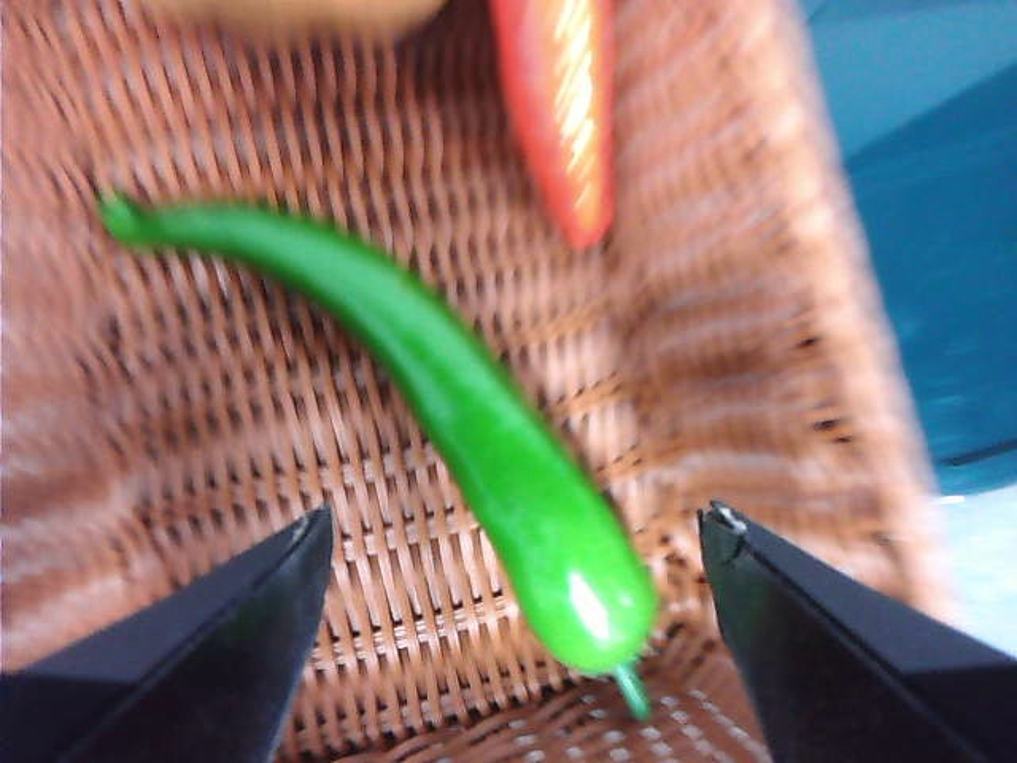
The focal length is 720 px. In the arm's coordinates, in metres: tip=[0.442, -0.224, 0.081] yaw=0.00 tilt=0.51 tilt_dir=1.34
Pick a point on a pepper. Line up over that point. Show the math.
Pepper: at (463, 414)
Going straight down, the gripper lands at: (502, 520)
Gap right in the picture ~ -0.009 m
Gap up in the picture ~ 0.024 m
Picture right, in the arm's axes = (cos(yaw), sin(yaw)) = (cos(0.00), sin(0.00)) = (1.000, 0.000)
Picture up, in the arm's axes = (-sin(yaw), cos(yaw)) = (0.000, 1.000)
Move = gap right * picture right + gap up * picture up = -0.009 * (1.000, 0.000) + 0.024 * (0.000, 1.000) = (-0.009, 0.024) m
New position = tip + move = (0.442, -0.224) + (-0.009, 0.024) = (0.433, -0.200) m
Distance to move = sqrt((-0.009)**2 + 0.024**2) = 0.026 m
Already lined up (within 0.02 m)? 0.026 >= 0.02, so no
